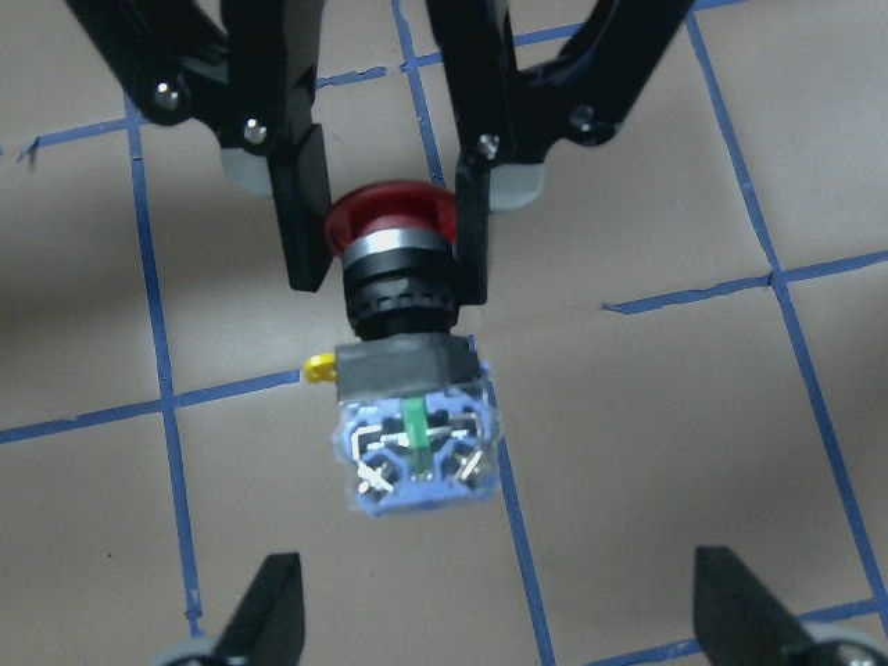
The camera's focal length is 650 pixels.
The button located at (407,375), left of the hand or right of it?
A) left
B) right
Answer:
A
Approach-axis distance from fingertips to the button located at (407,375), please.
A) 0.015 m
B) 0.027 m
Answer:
A
